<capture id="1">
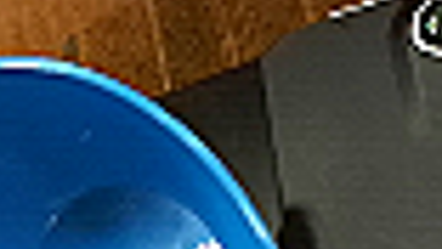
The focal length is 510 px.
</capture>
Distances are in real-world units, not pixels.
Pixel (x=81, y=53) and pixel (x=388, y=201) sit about 0.771 meters from each other.
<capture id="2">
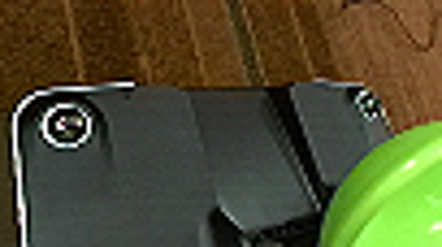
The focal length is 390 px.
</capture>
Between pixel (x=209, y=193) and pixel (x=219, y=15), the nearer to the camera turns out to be pixel (x=209, y=193).
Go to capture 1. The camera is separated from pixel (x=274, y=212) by 0.477 meters.
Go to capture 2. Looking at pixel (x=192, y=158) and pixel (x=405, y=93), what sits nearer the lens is pixel (x=192, y=158).
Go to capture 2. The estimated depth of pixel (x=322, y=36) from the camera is 1.221 meters.
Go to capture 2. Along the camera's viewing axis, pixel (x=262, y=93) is 0.701 meters out.
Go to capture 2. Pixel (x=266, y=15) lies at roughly 1.122 meters from the camera.
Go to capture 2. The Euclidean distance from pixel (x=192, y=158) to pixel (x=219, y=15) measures 0.588 meters.
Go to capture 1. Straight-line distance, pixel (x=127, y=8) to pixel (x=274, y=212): 0.656 meters.
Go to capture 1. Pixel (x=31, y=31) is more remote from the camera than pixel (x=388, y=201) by 0.693 meters.
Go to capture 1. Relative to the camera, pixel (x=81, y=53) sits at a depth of 1.040 meters.
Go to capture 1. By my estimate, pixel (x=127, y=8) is 1.011 meters from the camera.
